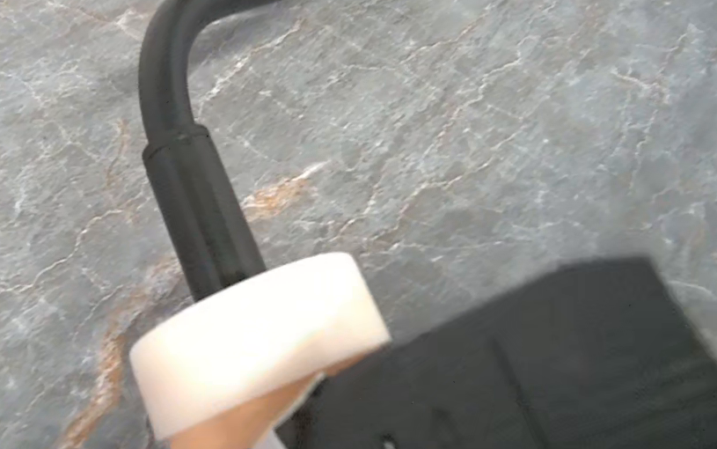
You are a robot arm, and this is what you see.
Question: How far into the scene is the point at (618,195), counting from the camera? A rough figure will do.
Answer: 238 mm

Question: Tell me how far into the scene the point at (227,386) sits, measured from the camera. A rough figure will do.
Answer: 93 mm

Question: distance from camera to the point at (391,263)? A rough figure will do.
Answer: 201 mm

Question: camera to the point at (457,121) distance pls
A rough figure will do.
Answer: 241 mm

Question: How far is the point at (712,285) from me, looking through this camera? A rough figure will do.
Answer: 226 mm

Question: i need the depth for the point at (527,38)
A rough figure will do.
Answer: 275 mm

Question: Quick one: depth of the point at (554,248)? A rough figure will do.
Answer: 220 mm

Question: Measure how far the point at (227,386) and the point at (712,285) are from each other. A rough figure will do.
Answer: 184 mm

